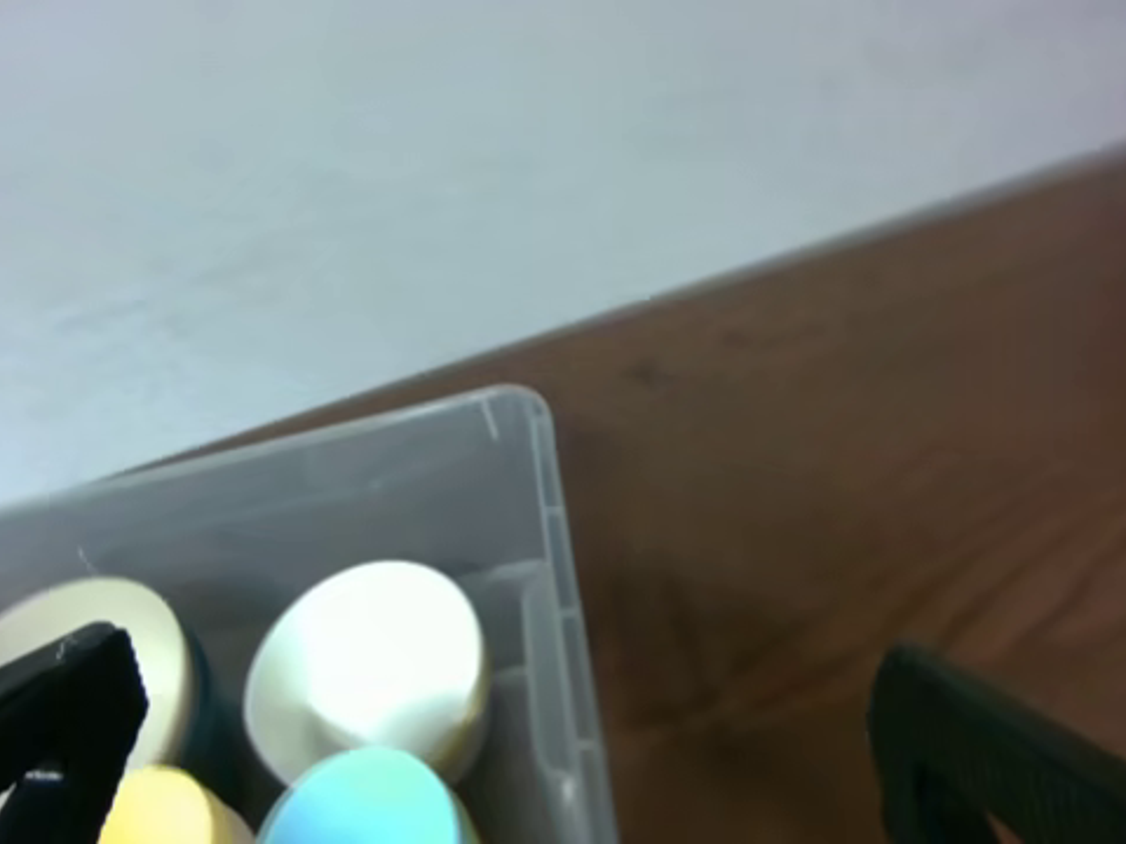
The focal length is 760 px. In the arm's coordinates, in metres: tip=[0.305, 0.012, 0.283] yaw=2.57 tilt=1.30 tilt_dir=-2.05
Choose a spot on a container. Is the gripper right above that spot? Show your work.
Container: pixel (423, 484)
Where the gripper would land: below the picture
Gap right in the picture: about -0.105 m
Gap up in the picture: about 0.249 m
Picture right, in the arm's axes = (cos(yaw), sin(yaw)) = (cos(2.57), sin(2.57)) = (-0.841, 0.541)
Picture up, in the arm's axes = (-sin(yaw), cos(yaw)) = (-0.541, -0.841)
Move = gap right * picture right + gap up * picture up = -0.105 * (-0.841, 0.541) + 0.249 * (-0.541, -0.841) = (-0.046, -0.266) m
Target = tip + move = (0.305, 0.012) + (-0.046, -0.266) = (0.259, -0.254) m
Length of the move = sqrt((-0.046)^2 + (-0.266)^2) = 0.270 m
Lined up (within 0.02 m)? 0.270 >= 0.02, so no
